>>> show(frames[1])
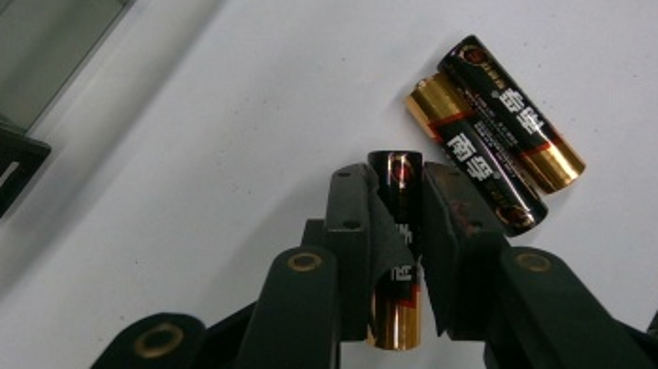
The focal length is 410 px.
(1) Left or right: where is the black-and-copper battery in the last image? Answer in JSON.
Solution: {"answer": "right"}
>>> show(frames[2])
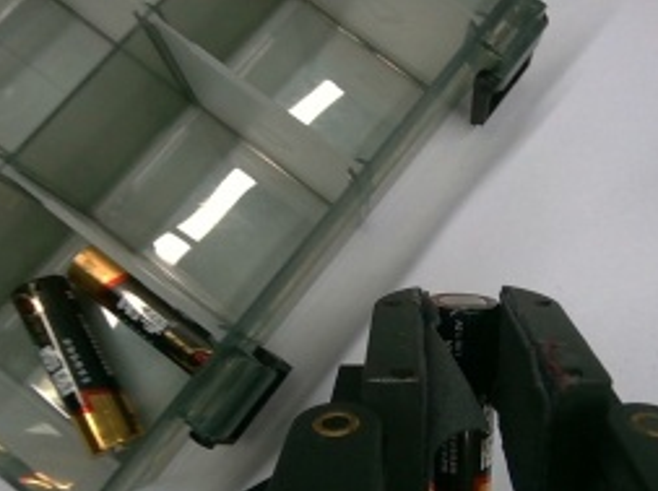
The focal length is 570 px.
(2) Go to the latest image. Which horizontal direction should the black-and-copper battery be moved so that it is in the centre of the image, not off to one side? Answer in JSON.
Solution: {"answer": "right"}
